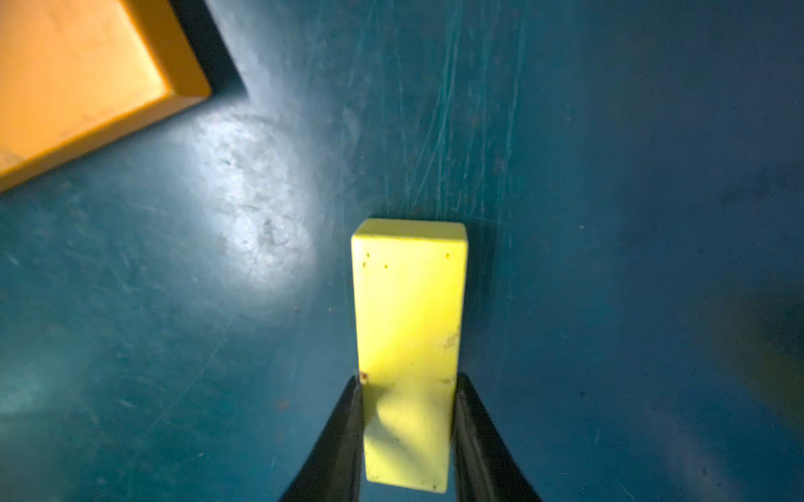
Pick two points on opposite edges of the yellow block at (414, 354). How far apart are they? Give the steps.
Actual size ≈ 2.8 cm
Endpoints: (358, 350), (457, 358)
Size in pixels = √((457 − 358)² + (358 − 350)²) = 99 px
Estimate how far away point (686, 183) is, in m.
0.078
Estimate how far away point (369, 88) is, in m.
0.074
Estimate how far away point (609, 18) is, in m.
0.067
